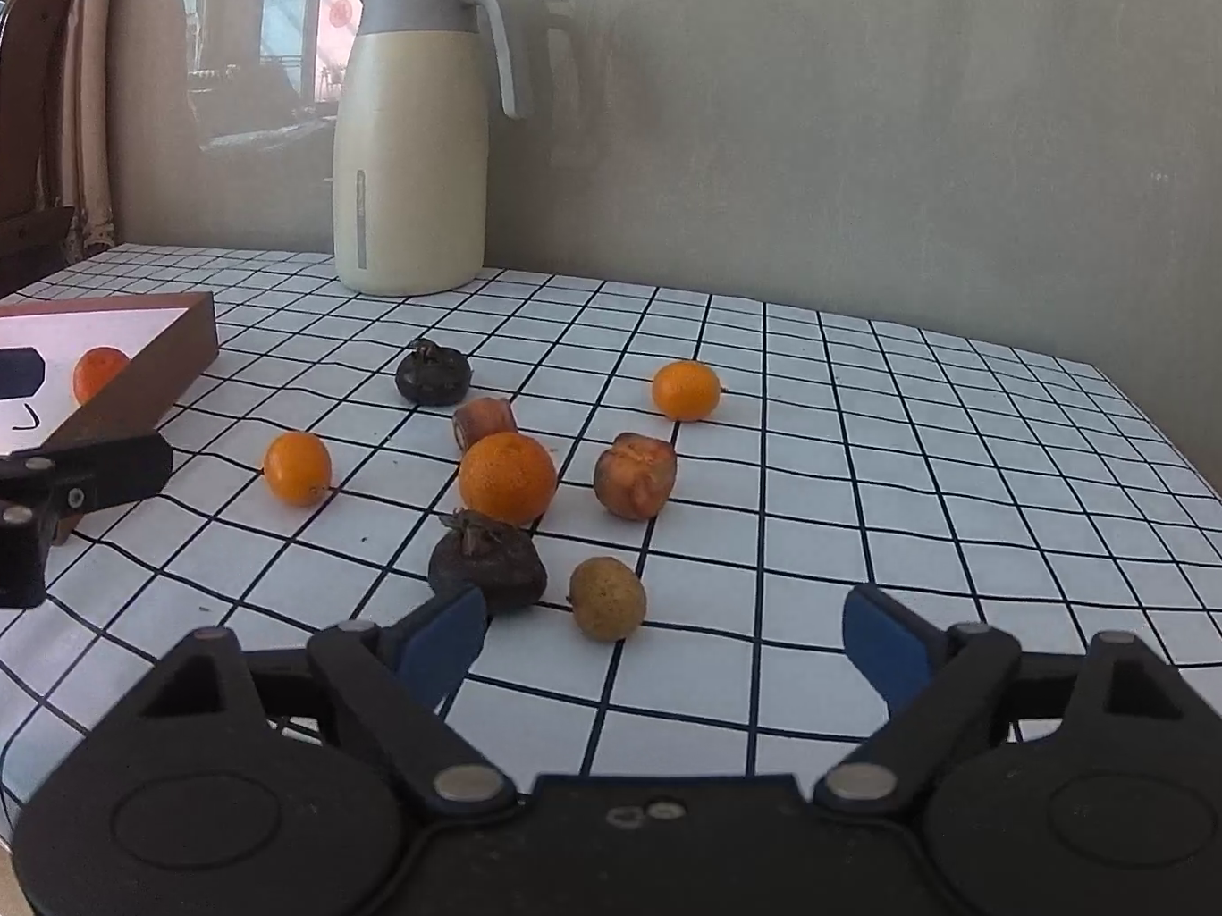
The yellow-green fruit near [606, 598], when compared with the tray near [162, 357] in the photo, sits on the right.
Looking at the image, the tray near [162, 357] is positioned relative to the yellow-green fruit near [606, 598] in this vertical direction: up.
